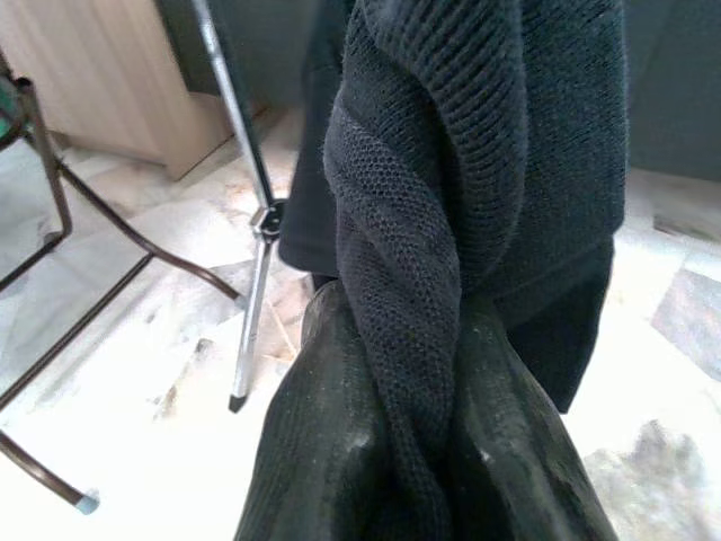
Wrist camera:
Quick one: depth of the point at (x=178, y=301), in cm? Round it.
99 centimetres
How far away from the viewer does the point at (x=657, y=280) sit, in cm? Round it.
91 centimetres
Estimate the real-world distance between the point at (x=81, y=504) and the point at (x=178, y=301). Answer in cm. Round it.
41 centimetres
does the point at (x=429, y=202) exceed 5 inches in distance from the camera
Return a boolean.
False
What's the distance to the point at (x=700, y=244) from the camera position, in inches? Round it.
38 inches
